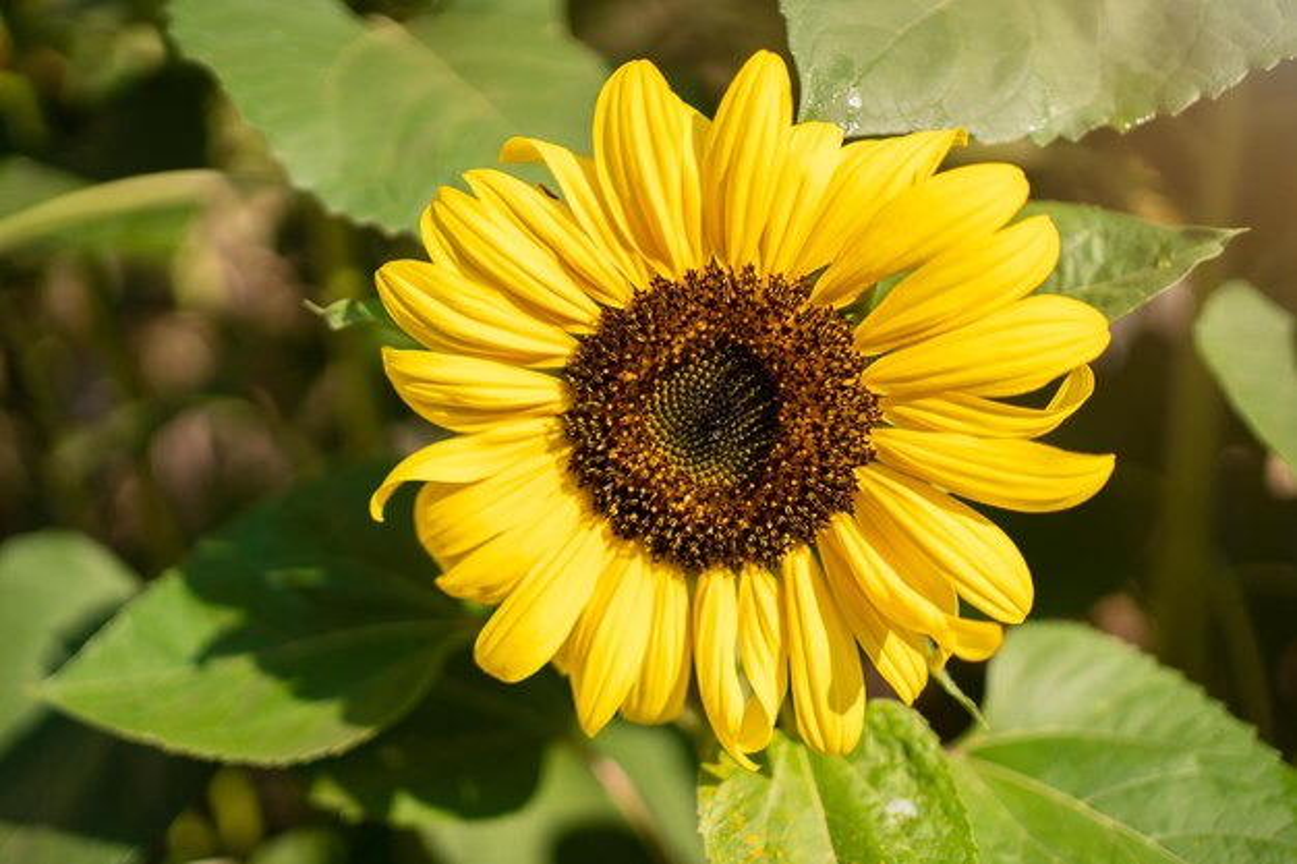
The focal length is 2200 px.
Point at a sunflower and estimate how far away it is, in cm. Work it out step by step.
Location: (734, 407)
Edges: (392, 382), (1107, 456)
Size in the image = √((1107 − 392)² + (456 − 382)²) = 719 px
Real size ≈ 13.4 cm
Depth = focal length × real size ÷ size in the image = 2200 × 13.4 ÷ 719 = 41.0 cm
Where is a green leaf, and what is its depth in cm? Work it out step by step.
Location: (272, 635)
Edges: (65, 709), (429, 577)
Size in the image = √((429 − 65)² + (709 − 577)²) = 387 px
Real size ≈ 8.5 cm
Depth = focal length × real size ÷ size in the image = 2200 × 8.5 ÷ 387 = 48.3 cm
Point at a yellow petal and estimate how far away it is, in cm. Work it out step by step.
Location: (995, 469)
Edges: (875, 448), (1103, 485)
Size in the image = √((1103 − 875)² + (485 − 448)²) = 231 px
Real size ≈ 4.1 cm
Depth = focal length × real size ÷ size in the image = 2200 × 4.1 ÷ 231 = 39.0 cm
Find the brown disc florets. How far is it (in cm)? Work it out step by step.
Location: (717, 419)
Edges: (572, 448), (867, 390)
Size in the image = √((867 − 572)² + (448 − 390)²) = 301 px
Real size ≈ 5.8 cm
Depth = focal length × real size ÷ size in the image = 2200 × 5.8 ÷ 301 = 42.4 cm
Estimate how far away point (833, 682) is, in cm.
40.6
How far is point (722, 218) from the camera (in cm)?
40.9
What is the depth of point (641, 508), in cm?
42.5
